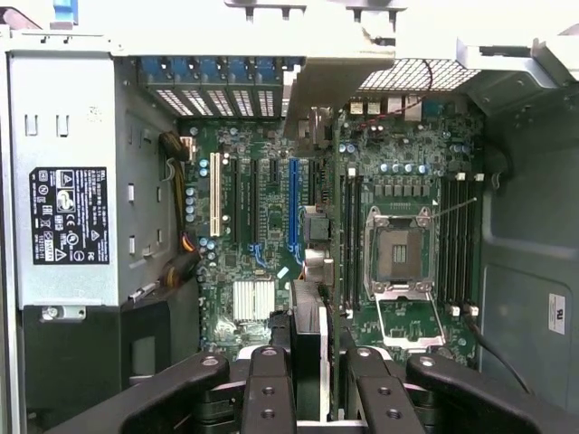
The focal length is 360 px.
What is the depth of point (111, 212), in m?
0.23
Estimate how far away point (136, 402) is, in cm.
8.0
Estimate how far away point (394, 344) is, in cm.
34.3
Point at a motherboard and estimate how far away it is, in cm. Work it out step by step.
Pixel: (381, 199)
Endpoints: (188, 231), (477, 231)
Apparent span = 477 - 188 = 289 px
Real span ≈ 31.3 cm
Depth = focal length × real span / apparent span = 360 × 31.3 / 289 = 39.0 cm
